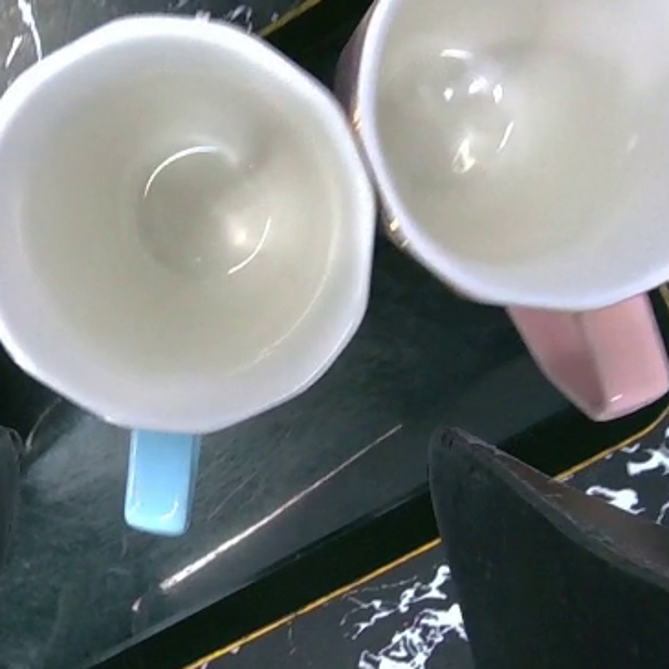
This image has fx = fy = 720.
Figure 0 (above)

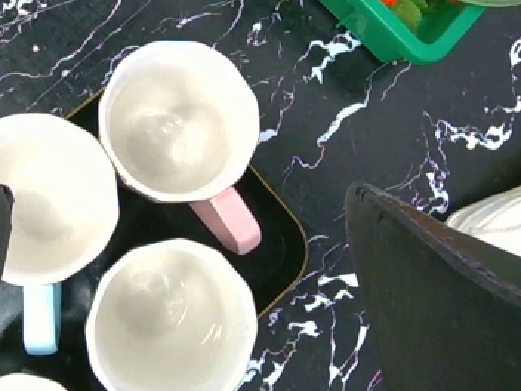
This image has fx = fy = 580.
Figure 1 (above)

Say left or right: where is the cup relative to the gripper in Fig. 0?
Left.

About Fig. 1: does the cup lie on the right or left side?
Left.

